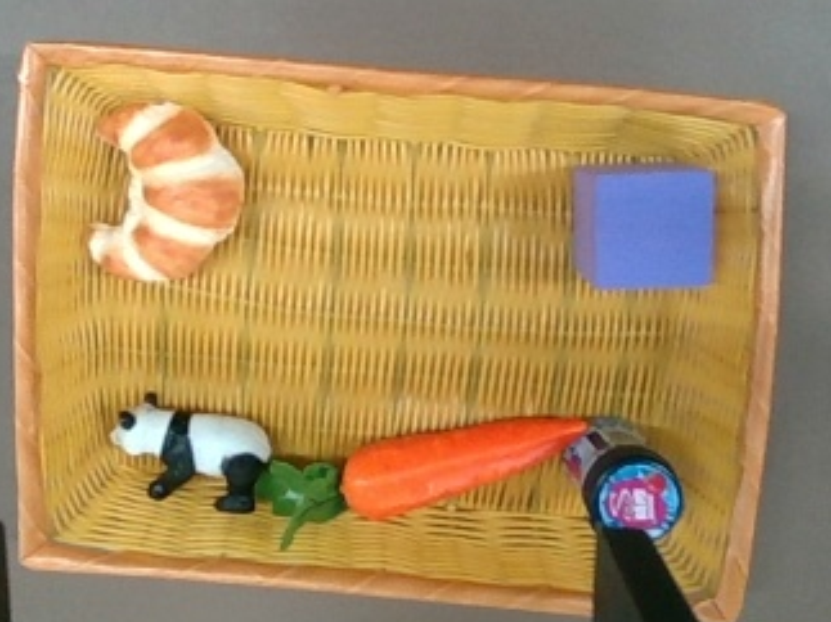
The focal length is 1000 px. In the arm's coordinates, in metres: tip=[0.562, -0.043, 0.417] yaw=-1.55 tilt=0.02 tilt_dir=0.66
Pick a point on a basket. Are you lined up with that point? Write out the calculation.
Basket: pixel (392, 289)
Spot straight below the gripper: (354, 263)
Error right in the picture ≈ 0.022 m
Error up in the picture ≈ -0.015 m
Picture right, in the arm's axes = (cos(yaw), sin(yaw)) = (cos(-1.55), sin(-1.55)) = (0.021, -1.000)
Picture up, in the arm's axes = (-sin(yaw), cos(yaw)) = (1.000, 0.021)
Move = error right × picture right + error up × picture up = 0.022 × (0.021, -1.000) + (-0.015) × (1.000, 0.021) = (-0.015, -0.022) m
Goal = tip + move = (0.562, -0.043) + (-0.015, -0.022) = (0.547, -0.065) m
Distance to move = √((-0.015)² + (-0.022)²) = 0.027 m
Lined up (within 0.02 m)? 0.027 ≥ 0.02, so no
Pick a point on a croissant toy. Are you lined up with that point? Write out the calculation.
Croissant toy: pixel (186, 186)
Spot straight below the gripper: (354, 263)
Error right in the picture ≈ -0.087 m
Error up in the picture ≈ 0.049 m
Picture right, in the arm's axes = (cos(yaw), sin(yaw)) = (cos(-1.55), sin(-1.55)) = (0.021, -1.000)
Picture up, in the arm's axes = (-sin(yaw), cos(yaw)) = (1.000, 0.021)
Move = error right × picture right + error up × picture up = -0.087 × (0.021, -1.000) + 0.049 × (1.000, 0.021) = (0.047, 0.088) m
Goal = tip + move = (0.562, -0.043) + (0.047, 0.088) = (0.609, 0.045) m
Distance to move = √(0.047² + 0.088²) = 0.100 m
Lined up (within 0.02 m)? 0.100 ≥ 0.02, so no
